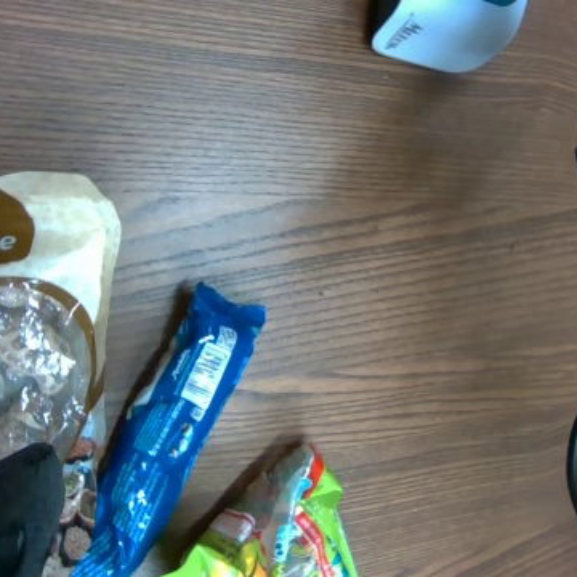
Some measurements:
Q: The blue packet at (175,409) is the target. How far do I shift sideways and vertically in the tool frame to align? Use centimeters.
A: 8.7 cm left, 11.7 cm down
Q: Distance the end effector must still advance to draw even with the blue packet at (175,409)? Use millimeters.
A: about 163 mm
